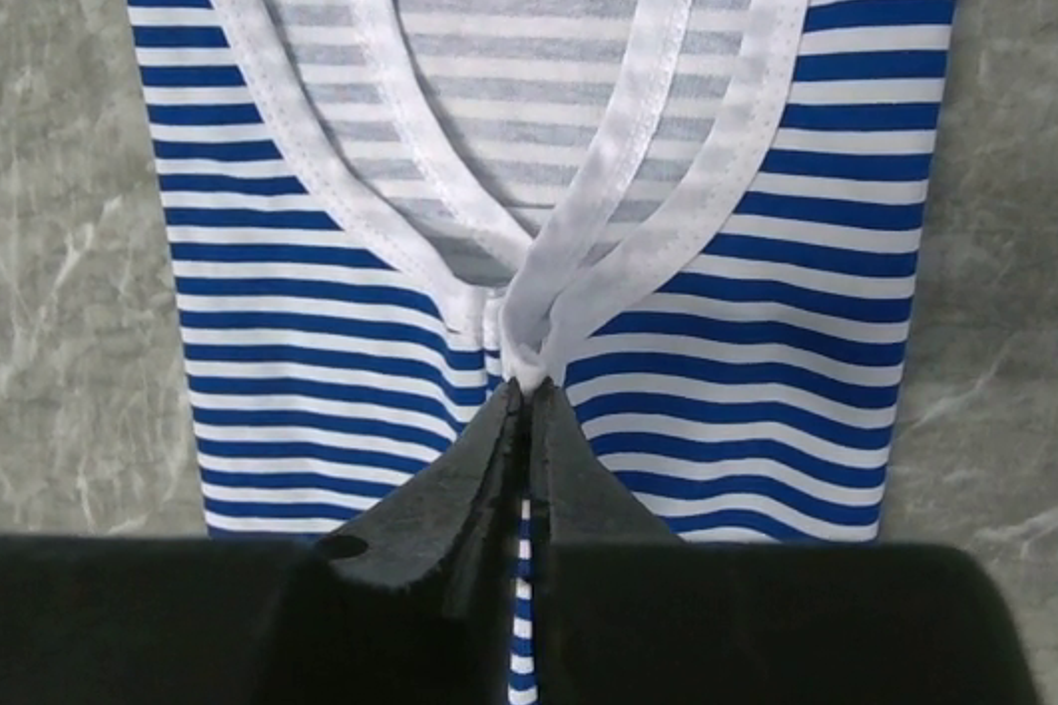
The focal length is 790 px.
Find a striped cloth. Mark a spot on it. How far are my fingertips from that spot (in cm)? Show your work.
Where the fingertips would meet: at (529, 404), depth ≈ 14.9 cm
Striped cloth: at (530, 6), depth ≈ 17.4 cm
Ahead = object depth − fingertip depth = 17.4 − 14.9 = 2.5 cm
Right of the fingertips ≈ -0.1 cm
Down from the fingertips ≈ -8.5 cm
Distance = √(ahead² + right² + down²) = √(2.5² + (-0.1)² + (-8.5)²) = 8.9 cm
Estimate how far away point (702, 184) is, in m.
0.173
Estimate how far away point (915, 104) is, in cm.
15.4
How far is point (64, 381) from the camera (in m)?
0.255
